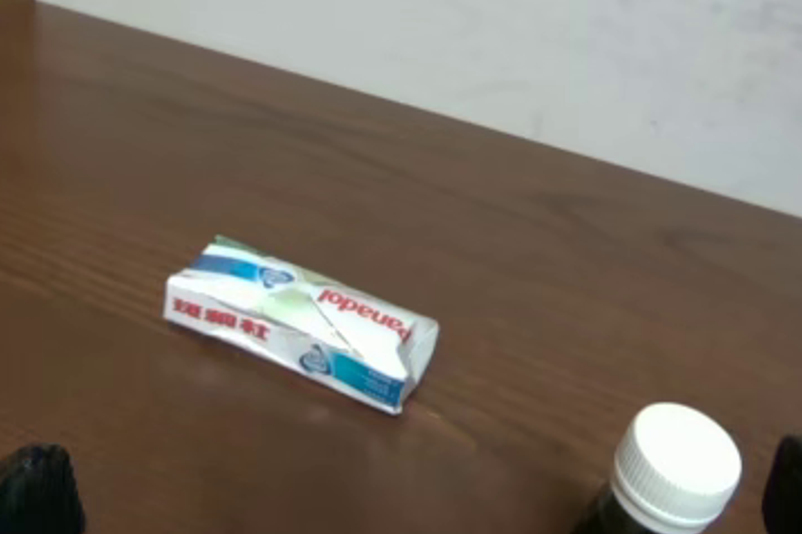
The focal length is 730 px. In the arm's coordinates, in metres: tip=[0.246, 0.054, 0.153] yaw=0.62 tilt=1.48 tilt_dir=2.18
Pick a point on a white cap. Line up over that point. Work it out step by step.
White cap: at (675, 463)
Where the gripper would land: below the image
Offset right in the image ≈ 0.080 m
Offset up in the image ≈ 0.061 m
Image right, in the arm's axes = (cos(yaw), sin(yaw)) = (cos(0.62), sin(0.62)) = (0.814, 0.581)
Image up, in the arm's axes = (-sin(yaw), cos(yaw)) = (-0.581, 0.814)
Move = offset right * image right + offset up * image up = 0.080 * (0.814, 0.581) + 0.061 * (-0.581, 0.814) = (0.030, 0.096) m
Goal = tip + move = (0.246, 0.054) + (0.030, 0.096) = (0.276, 0.150) m
Distance to move = sqrt(0.030^2 + 0.096^2) = 0.101 m
Lined up before moving (within 0.02 m)? 0.101 >= 0.02, so no
